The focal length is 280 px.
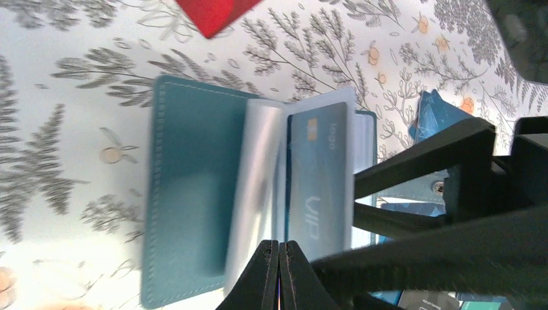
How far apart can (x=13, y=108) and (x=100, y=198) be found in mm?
52

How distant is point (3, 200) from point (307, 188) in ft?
0.429

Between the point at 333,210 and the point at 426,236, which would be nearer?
the point at 426,236

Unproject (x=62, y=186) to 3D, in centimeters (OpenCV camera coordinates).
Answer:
(-9.7, 1.5, 12.6)

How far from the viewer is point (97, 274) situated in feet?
0.435

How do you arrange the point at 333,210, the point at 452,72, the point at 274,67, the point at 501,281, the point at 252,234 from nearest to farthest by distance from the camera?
the point at 501,281
the point at 333,210
the point at 252,234
the point at 274,67
the point at 452,72

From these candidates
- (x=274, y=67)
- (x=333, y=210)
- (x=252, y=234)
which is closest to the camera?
(x=333, y=210)

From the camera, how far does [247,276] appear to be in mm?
66

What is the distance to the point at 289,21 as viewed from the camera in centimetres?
18.0

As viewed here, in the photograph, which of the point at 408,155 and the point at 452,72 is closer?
the point at 408,155

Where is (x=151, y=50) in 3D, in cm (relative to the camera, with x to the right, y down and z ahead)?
(-6.4, -5.4, 14.3)

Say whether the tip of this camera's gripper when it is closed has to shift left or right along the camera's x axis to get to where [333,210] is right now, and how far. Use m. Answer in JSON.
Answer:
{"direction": "right", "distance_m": 0.023}

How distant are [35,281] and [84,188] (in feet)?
0.143

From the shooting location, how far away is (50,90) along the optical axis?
12.4 cm

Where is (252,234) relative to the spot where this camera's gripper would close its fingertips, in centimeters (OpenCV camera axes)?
(-1.3, 0.5, 4.2)

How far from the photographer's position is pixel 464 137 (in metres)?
0.112

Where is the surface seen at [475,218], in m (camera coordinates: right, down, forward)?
(0.089, 0.029, 0.123)

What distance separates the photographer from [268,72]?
17.3 cm

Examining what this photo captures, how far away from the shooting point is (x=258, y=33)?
0.170 metres

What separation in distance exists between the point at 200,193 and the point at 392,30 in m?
0.196

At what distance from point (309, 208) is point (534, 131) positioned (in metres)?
0.099

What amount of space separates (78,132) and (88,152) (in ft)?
0.033

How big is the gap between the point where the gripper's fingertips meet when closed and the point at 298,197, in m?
0.044

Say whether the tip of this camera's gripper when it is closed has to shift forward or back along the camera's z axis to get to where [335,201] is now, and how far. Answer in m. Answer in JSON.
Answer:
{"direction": "forward", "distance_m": 0.021}

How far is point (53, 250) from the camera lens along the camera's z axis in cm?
12.5

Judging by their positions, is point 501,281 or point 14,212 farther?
point 14,212

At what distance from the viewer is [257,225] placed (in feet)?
0.453
